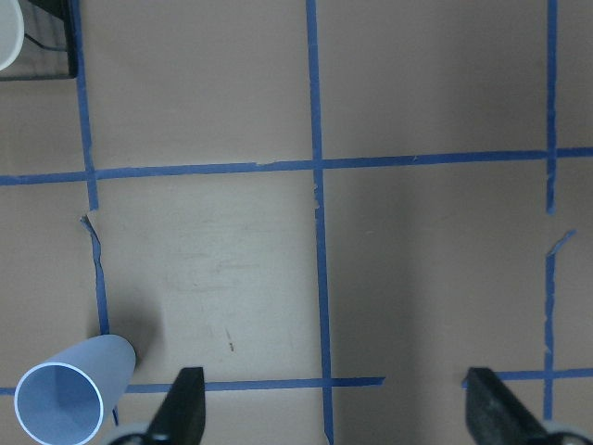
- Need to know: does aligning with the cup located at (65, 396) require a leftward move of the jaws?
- yes
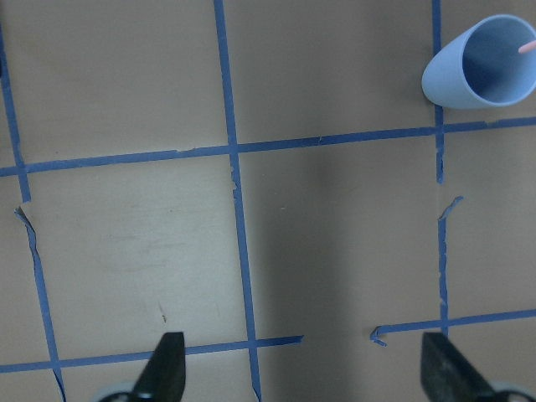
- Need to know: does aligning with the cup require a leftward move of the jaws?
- no
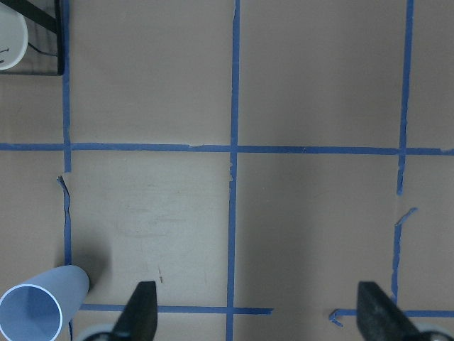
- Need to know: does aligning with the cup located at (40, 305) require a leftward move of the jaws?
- yes
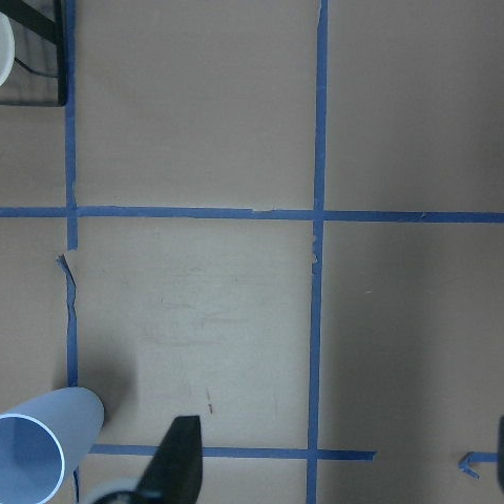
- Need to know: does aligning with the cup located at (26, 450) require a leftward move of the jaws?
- yes
